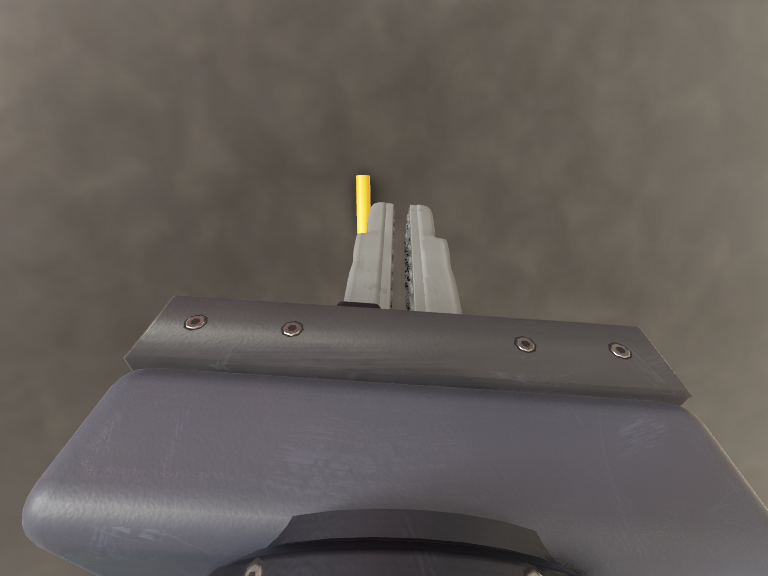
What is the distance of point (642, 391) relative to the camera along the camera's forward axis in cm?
6.5

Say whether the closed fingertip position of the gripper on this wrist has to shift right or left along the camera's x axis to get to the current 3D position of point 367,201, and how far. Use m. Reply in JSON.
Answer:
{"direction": "left", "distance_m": 0.022}

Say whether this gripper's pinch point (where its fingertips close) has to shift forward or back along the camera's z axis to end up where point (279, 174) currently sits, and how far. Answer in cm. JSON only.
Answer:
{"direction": "forward", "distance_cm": 12.7}

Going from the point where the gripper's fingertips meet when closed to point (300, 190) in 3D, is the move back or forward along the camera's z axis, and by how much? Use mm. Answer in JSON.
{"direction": "forward", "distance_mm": 131}

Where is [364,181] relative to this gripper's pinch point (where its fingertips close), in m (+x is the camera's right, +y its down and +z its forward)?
(-0.024, -0.059, 0.125)

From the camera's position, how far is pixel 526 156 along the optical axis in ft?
1.019

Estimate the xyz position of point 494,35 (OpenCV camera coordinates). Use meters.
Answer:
(0.095, -0.217, 0.289)

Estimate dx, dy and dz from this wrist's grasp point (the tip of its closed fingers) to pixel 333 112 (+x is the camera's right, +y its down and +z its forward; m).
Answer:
(-0.050, -0.117, 0.123)

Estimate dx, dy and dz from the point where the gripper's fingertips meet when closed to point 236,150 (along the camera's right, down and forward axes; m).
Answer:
(-0.130, -0.083, 0.119)

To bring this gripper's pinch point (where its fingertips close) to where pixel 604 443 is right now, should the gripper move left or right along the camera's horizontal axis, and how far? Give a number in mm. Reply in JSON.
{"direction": "right", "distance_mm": 29}

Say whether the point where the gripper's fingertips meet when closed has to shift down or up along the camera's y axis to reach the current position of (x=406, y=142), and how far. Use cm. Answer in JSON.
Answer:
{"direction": "up", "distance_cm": 9.7}

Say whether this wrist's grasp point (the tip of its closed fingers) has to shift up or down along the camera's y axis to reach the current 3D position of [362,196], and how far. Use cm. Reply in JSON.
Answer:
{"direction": "up", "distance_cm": 4.7}

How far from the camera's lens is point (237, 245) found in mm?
293

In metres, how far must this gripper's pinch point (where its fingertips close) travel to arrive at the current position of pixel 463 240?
0.171

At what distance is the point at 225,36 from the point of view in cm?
26.5

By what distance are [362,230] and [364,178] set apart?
0.043 meters

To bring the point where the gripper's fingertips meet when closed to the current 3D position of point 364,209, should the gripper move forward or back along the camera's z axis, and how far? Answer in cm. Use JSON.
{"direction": "forward", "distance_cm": 12.9}

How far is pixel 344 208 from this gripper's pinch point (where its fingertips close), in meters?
0.150

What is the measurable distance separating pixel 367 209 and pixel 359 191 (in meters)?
0.016
